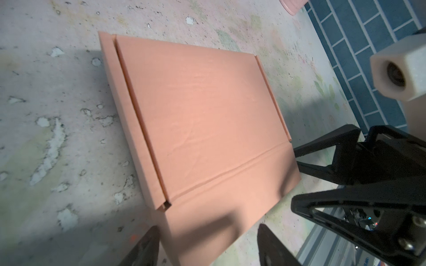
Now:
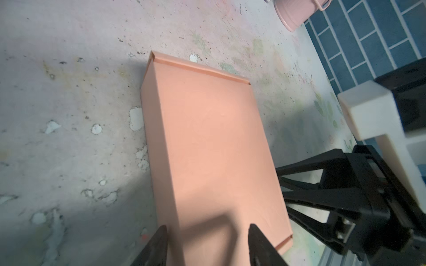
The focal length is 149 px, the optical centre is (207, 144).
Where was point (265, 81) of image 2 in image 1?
[262, 53]
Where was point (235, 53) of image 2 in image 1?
[232, 24]
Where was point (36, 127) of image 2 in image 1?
[43, 50]
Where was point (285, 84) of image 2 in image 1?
[284, 60]
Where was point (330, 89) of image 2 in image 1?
[332, 74]
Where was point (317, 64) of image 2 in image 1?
[319, 49]
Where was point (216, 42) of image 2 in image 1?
[213, 11]
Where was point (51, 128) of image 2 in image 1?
[56, 53]
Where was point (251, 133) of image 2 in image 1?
[241, 79]
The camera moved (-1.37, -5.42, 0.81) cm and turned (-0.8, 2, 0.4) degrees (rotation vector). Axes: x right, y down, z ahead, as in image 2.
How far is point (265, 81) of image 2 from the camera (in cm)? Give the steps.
In image 1: (262, 53)
Lens distortion: small, but non-square pixels can throw off triangulation
Depth by eye ~ 26.6 cm
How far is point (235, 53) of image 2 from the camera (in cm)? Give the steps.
In image 1: (232, 24)
Lens distortion: small, but non-square pixels can throw off triangulation
Depth by eye ~ 23.8 cm
